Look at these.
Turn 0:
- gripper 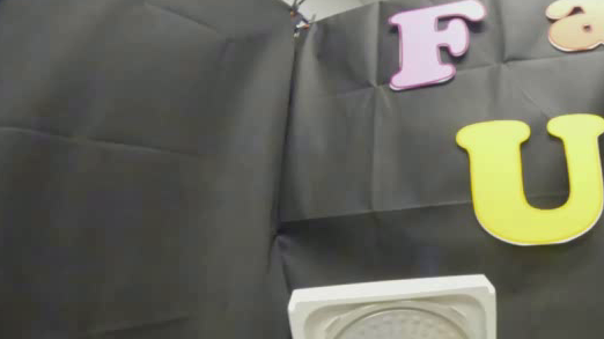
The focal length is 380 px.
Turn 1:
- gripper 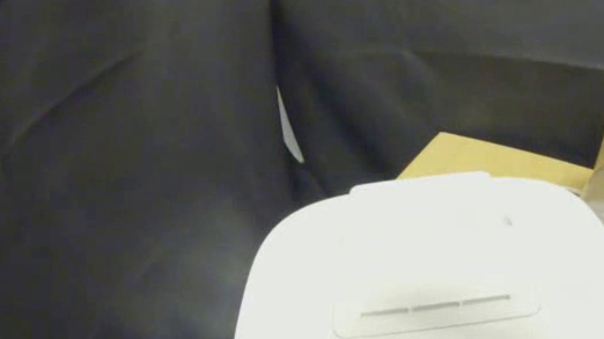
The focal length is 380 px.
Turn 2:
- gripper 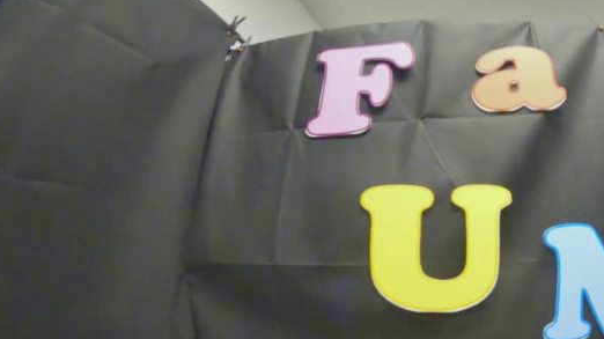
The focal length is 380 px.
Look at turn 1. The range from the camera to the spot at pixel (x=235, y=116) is 25.6 inches.
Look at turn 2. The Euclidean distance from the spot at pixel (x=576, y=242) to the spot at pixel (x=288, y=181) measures 21.5 inches.
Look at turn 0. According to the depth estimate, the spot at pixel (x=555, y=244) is 24.9 inches from the camera.
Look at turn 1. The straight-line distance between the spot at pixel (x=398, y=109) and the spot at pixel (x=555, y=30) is 10.1 inches.
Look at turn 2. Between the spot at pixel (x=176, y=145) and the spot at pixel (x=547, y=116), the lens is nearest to the spot at pixel (x=547, y=116).
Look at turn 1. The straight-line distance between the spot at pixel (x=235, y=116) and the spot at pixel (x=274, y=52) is 5.4 inches.
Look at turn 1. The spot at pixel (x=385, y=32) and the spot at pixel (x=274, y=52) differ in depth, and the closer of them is the spot at pixel (x=385, y=32).
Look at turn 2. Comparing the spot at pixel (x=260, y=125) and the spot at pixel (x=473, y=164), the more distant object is the spot at pixel (x=260, y=125).
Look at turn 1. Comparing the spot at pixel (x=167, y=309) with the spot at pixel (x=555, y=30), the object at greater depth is the spot at pixel (x=167, y=309).
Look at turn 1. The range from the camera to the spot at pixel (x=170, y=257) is 23.8 inches.
